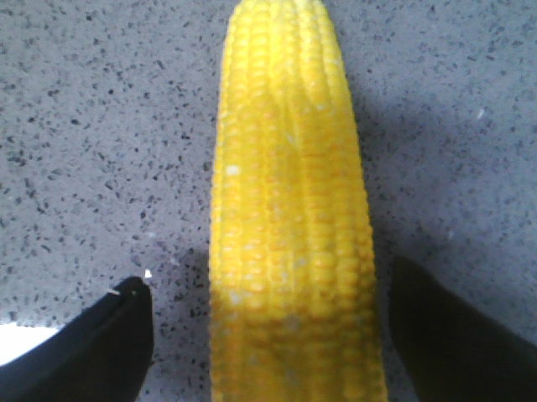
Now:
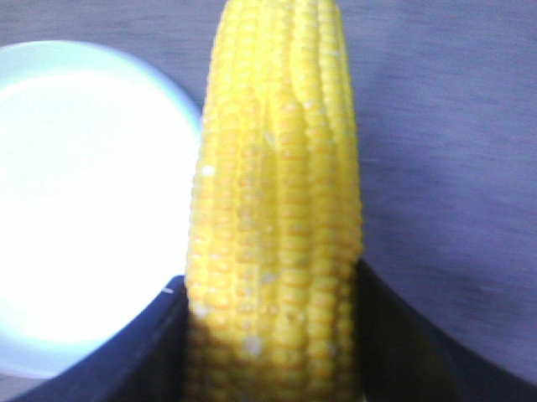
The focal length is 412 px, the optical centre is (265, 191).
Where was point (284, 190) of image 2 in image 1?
moved
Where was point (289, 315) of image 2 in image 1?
moved
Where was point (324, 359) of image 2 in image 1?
moved
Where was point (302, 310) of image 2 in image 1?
moved
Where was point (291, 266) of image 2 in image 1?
moved
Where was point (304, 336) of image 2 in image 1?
moved
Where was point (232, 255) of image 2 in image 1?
moved
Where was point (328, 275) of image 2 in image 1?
moved
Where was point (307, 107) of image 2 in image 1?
moved
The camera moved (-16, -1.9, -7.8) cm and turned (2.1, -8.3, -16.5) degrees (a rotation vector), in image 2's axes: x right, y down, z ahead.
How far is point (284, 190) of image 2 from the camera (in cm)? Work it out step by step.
In image 1: it moved, so can't triangulate
Depth: about 9.6 cm
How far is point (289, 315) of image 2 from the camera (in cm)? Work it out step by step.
In image 1: it moved, so can't triangulate
Depth: about 8.9 cm
